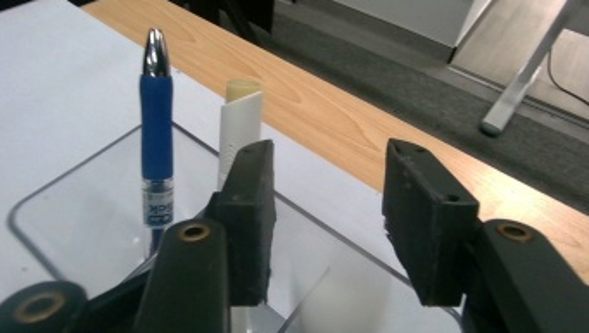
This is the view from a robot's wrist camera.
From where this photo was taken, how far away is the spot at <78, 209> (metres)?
0.232m
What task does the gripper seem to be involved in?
Picking up or placing stationery
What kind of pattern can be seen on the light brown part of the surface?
It has a wood-grain pattern.
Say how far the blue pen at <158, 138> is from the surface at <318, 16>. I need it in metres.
1.713m
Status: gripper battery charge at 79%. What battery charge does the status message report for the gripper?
The gripper battery charge is reported as 79%.
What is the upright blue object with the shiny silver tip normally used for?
It is a pen, normally used for writing.
